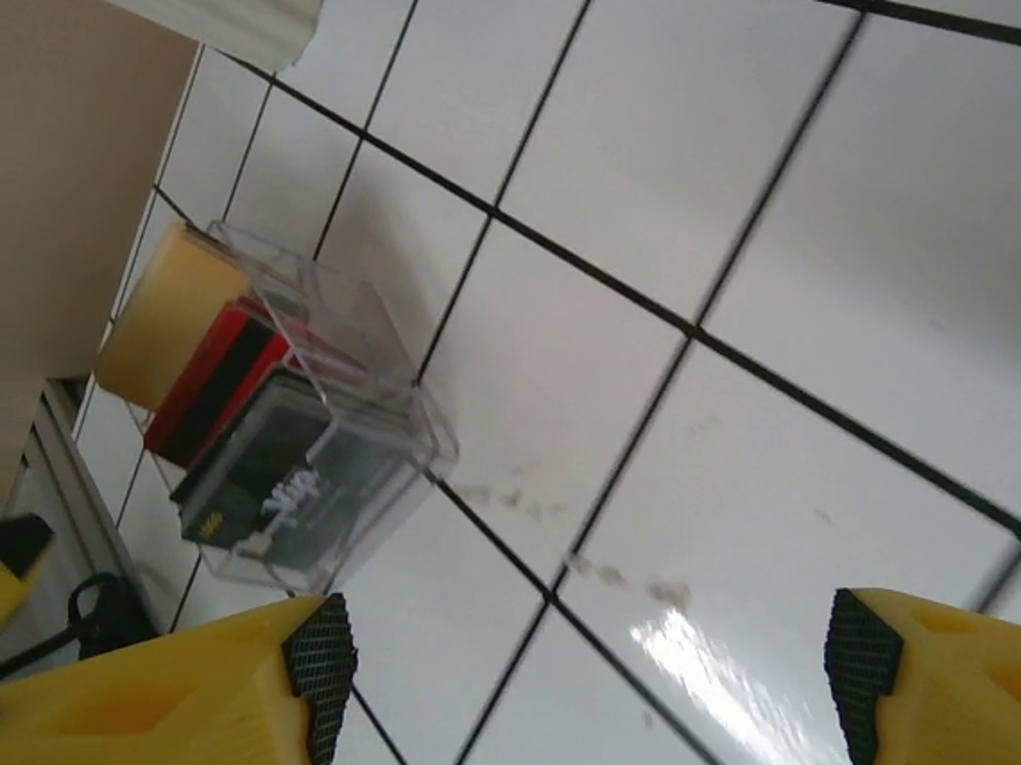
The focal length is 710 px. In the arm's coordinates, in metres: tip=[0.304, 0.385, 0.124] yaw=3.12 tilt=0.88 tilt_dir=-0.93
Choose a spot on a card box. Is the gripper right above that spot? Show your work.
Card box: pixel (305, 416)
Spot straight below the gripper: (847, 566)
Error right in the image ≈ -0.169 m
Error up in the image ≈ 0.048 m
Image right, in the arm's axes = (cos(yaw), sin(yaw)) = (cos(3.12), sin(3.12)) = (-1.000, 0.022)
Image up, in the arm's axes = (-sin(yaw), cos(yaw)) = (-0.022, -1.000)
Move = error right × image right + error up × image up = -0.169 × (-1.000, 0.022) + 0.048 × (-0.022, -1.000) = (0.168, -0.052) m
Goal = tip + move = (0.304, 0.385) + (0.168, -0.052) = (0.472, 0.333) m
Distance to move = √(0.168² + (-0.052)²) = 0.176 m
Lined up (within 0.02 m)? 0.176 ≥ 0.02, so no
